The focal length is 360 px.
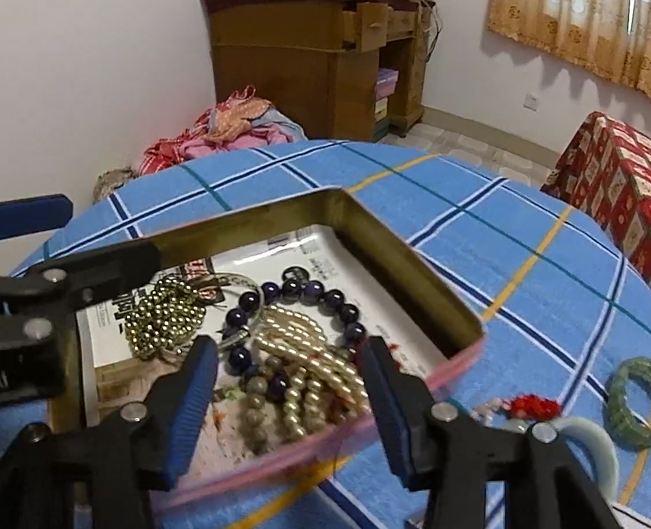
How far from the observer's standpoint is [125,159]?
3.487ft

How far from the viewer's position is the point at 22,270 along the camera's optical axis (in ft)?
0.685

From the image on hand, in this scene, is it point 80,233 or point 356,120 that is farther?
point 356,120

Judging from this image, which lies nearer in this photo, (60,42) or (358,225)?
(358,225)

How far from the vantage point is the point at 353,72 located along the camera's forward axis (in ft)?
3.565

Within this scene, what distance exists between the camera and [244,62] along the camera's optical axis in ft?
3.753

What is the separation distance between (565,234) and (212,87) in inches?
54.79

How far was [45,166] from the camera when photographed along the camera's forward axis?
0.798 metres

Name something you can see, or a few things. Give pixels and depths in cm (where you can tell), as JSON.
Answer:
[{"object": "tin", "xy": [412, 265], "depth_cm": 19.7}, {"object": "blue-checked bench", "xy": [498, 265], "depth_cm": 24.7}, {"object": "pearl strand", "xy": [313, 368]}]

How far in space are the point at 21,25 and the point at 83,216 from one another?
2.815ft

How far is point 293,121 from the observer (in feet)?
3.993

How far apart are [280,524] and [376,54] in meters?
1.381

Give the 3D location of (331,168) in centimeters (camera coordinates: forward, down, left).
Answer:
(33.2, -9.2, -0.7)

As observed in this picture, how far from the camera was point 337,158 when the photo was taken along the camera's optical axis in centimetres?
34.9

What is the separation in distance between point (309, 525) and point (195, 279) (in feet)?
0.514

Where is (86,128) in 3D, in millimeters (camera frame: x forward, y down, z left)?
(871, -432, 743)

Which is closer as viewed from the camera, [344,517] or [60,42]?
[344,517]

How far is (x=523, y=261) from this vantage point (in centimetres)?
25.0
